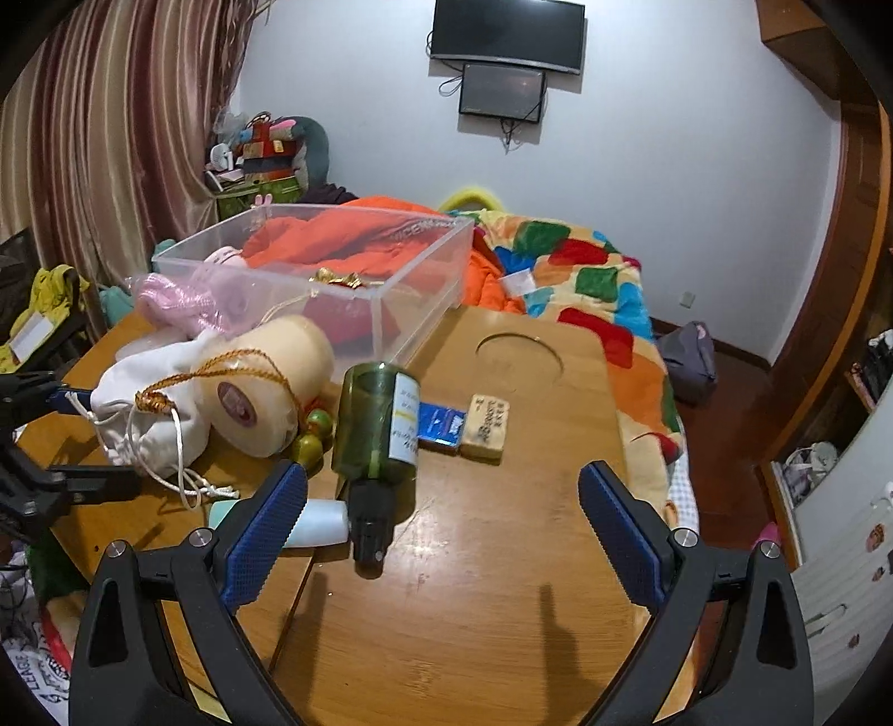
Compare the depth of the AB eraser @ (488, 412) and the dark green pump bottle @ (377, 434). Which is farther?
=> the AB eraser
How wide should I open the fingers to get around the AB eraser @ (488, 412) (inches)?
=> 0.9 inches
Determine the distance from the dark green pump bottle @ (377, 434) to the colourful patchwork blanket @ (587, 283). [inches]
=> 26.3 inches
